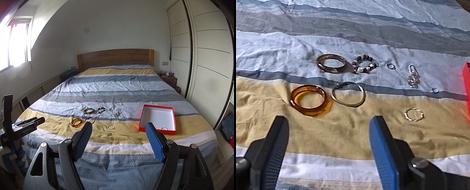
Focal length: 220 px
1. Along the camera's depth axis, how much farther is the red box at <468, 87> than the point at <349, 183>?
Around 21.6cm, I think.
2. What distance separates the bed at <260, 22> from the camera?
Depth: 63.6cm.
3. Which is closer: the point at <328, 3>, the point at <237, 35>?
That's the point at <237, 35>.
4. What distance separates the point at <397, 11> from the camera?
That's 90.7cm.
5. the point at <415, 105> further than 91cm from cam
No
6. Give me the direct distance from the red box at <468, 87> to the bed at <260, 22>.
That's roughly 65.2cm.
7. Depth to the point at <436, 183>, please.
Estimated at 7.1cm.
